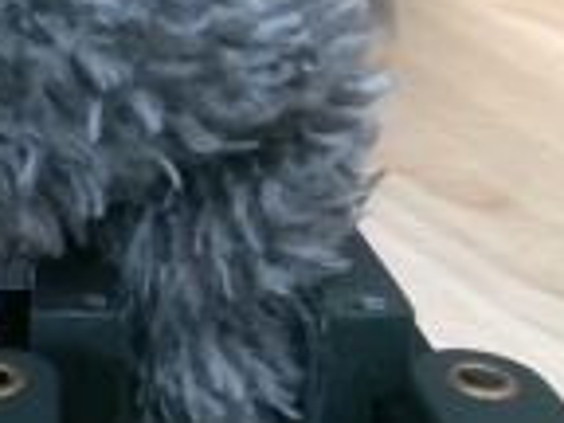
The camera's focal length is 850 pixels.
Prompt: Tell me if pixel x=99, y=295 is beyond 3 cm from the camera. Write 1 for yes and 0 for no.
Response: 1

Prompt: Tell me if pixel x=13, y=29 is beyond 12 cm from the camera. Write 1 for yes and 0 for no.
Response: 0

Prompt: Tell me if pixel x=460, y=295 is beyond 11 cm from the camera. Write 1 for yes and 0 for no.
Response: 1

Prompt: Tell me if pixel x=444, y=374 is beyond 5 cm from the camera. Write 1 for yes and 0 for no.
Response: 1

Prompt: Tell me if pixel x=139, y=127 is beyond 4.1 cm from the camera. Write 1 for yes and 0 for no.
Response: 1

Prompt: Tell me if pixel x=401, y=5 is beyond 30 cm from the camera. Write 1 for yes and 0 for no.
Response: 0

